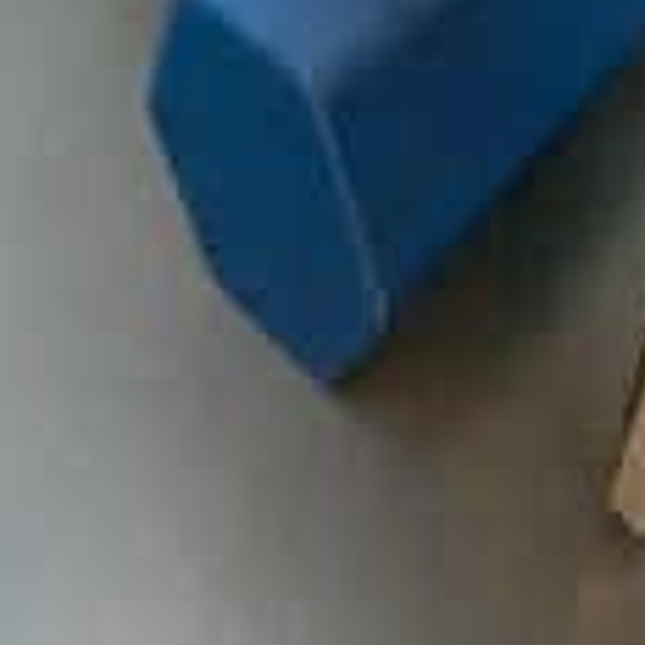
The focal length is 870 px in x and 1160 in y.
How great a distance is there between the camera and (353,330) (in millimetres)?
131

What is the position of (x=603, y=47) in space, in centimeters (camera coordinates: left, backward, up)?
(-5.0, -15.5, 3.7)

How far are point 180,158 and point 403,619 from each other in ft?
0.213

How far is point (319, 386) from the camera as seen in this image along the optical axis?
144mm

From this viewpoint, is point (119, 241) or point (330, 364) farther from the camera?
point (119, 241)

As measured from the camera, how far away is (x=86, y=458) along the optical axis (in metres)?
0.137

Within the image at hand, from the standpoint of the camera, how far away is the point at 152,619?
123 mm

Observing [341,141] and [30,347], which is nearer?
[341,141]

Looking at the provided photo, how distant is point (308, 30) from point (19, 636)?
74mm

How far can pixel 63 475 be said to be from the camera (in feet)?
0.445

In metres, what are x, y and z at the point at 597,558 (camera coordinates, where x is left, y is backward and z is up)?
(-0.041, -0.126, -0.027)

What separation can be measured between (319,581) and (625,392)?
0.187ft

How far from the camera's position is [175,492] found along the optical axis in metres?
0.134

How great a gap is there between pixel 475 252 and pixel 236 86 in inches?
2.18

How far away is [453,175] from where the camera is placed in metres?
0.131

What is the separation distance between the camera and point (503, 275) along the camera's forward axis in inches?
6.13

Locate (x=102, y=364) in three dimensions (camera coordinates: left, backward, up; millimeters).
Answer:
(36, -147, -5)

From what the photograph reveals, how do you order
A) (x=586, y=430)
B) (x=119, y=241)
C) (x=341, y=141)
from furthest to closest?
(x=119, y=241)
(x=586, y=430)
(x=341, y=141)

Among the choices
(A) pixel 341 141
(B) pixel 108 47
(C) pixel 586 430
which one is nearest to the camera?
(A) pixel 341 141

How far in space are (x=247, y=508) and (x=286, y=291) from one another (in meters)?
0.026

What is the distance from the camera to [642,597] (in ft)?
0.403

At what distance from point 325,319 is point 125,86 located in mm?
72

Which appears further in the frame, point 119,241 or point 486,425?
point 119,241
